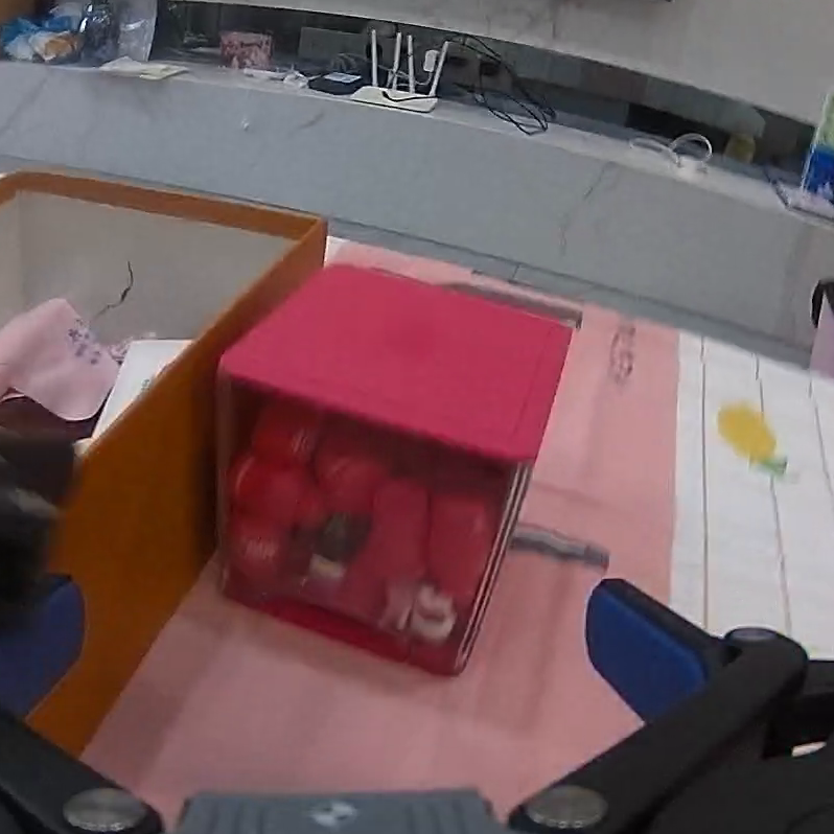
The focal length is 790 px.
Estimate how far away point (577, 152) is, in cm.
160.2
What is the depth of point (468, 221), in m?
1.762
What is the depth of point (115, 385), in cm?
40.5
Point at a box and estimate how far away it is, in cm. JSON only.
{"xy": [381, 416], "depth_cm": 25.7}
